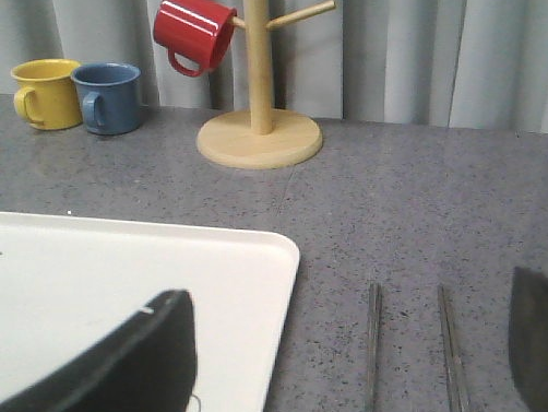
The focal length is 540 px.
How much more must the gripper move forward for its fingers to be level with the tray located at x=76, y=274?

around 10.9 inches

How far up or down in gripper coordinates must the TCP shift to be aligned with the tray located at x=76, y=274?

down 6.0 inches

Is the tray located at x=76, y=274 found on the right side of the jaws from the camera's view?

no

